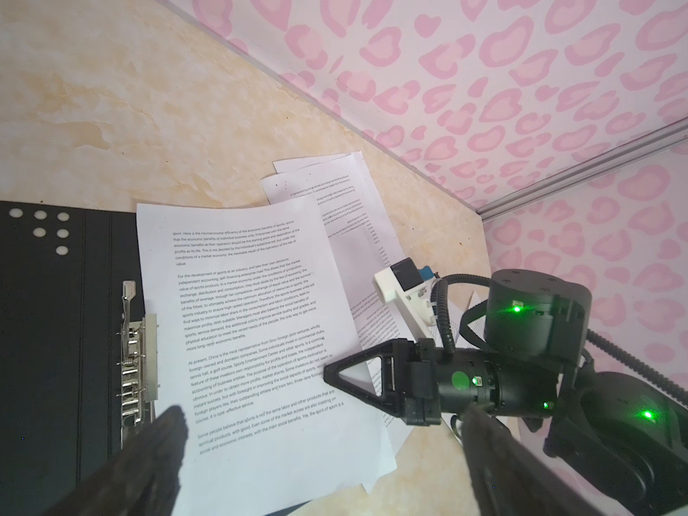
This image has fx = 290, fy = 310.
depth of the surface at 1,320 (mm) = 197
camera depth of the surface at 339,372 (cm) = 29.8
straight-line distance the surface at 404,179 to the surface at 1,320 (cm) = 62.4
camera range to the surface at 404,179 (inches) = 25.2
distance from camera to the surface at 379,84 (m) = 0.523
